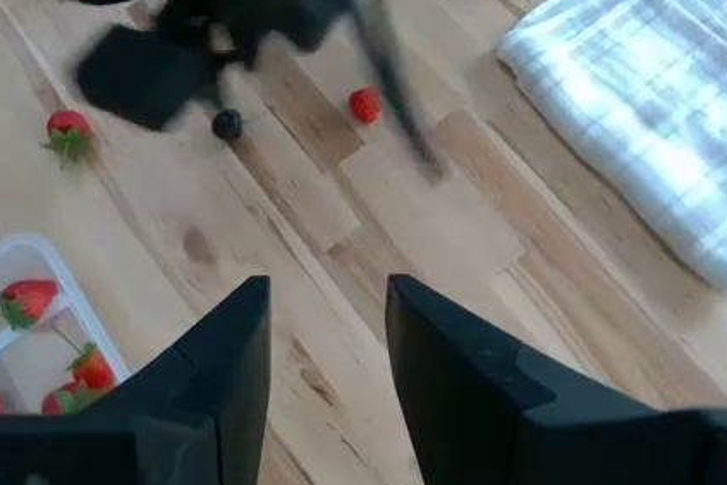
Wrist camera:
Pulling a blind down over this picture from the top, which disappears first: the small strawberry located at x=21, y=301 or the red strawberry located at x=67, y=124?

The red strawberry.

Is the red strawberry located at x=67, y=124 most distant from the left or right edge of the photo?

Right.

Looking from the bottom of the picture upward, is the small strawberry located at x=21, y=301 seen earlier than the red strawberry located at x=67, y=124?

Yes.

